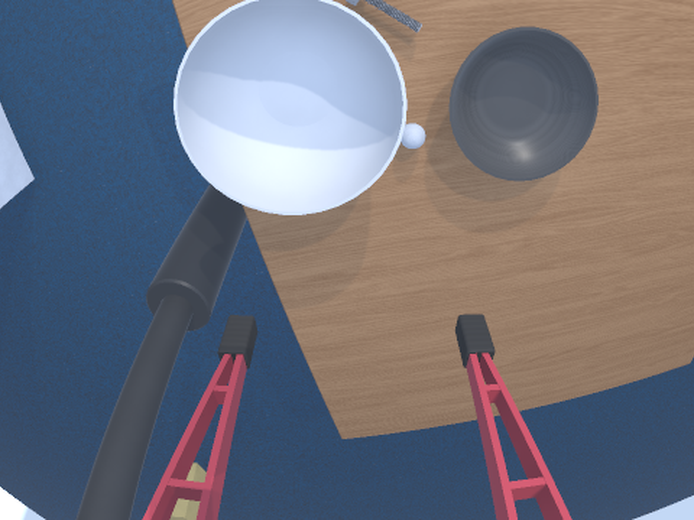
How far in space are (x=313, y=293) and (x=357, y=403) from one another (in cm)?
23.9

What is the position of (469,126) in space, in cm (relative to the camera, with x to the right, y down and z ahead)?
(11.7, -12.8, 38.7)

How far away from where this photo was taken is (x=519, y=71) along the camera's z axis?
1.191 ft

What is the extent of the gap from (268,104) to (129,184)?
36.97 inches

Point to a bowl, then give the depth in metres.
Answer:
(524,104), 0.382 metres

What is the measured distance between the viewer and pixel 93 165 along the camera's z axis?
109.8cm

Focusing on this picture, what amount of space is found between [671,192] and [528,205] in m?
0.21

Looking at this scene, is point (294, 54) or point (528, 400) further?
point (528, 400)

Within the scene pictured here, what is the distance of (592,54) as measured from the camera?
349 mm

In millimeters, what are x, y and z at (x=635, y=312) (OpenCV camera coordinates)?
(441, 81, 554)

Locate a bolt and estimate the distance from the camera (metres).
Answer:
(392,13), 0.328 metres

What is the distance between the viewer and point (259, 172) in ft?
1.29

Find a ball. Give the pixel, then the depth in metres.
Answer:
(412, 136), 0.386 metres

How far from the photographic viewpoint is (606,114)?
15.16 inches

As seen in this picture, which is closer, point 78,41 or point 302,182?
point 302,182

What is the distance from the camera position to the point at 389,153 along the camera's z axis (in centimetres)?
34.1

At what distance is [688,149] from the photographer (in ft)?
1.31

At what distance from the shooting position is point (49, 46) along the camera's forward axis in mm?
881

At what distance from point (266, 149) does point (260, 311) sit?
3.525 feet
